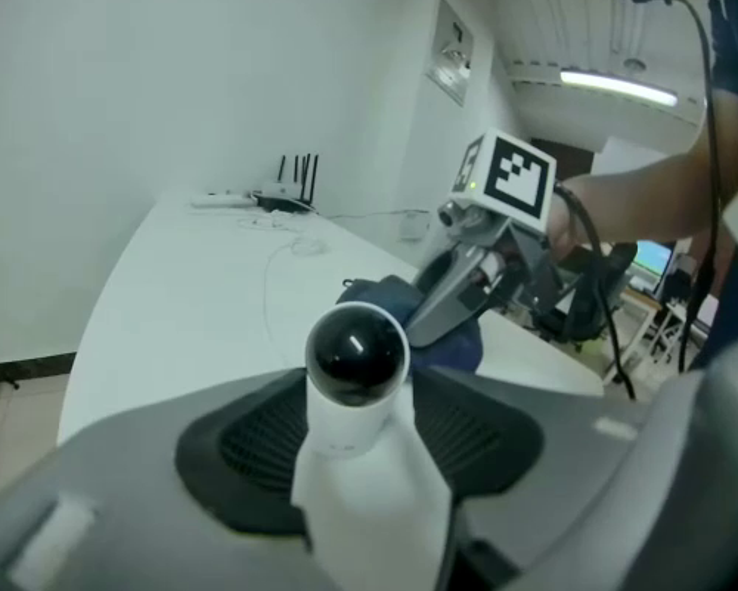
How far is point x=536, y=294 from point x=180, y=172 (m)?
It comes to 1.028 metres.

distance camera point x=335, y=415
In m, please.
Around 0.121 metres.

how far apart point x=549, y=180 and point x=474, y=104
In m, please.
About 1.723 metres, straight-line.

